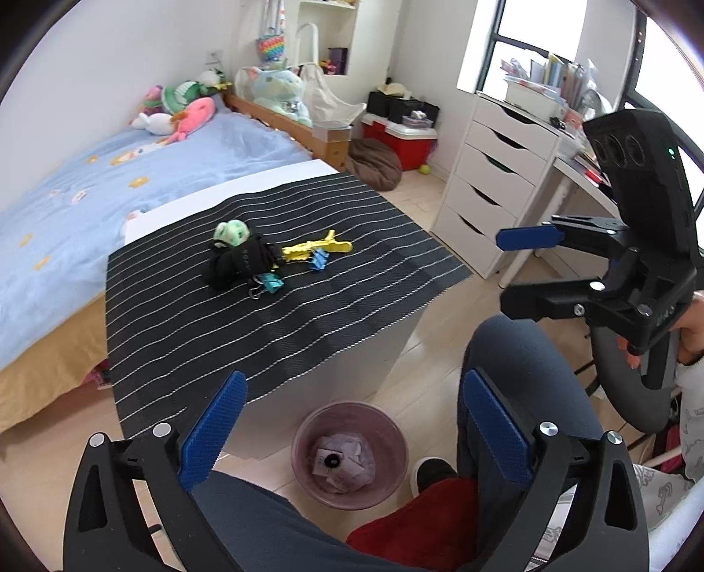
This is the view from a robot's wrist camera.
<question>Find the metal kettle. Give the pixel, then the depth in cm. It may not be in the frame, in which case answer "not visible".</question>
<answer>not visible</answer>
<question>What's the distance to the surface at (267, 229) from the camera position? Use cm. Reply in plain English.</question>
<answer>That's 32.8 centimetres.</answer>
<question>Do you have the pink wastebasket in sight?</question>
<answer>Yep.</answer>
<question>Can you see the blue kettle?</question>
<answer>Nope.</answer>
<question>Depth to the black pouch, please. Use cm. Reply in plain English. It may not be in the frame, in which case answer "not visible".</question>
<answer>Looks like 23.8 centimetres.</answer>
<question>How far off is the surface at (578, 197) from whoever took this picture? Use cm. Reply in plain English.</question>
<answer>The depth is 79.6 centimetres.</answer>
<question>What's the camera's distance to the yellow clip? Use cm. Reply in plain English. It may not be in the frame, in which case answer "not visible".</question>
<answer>30.3 centimetres or so.</answer>
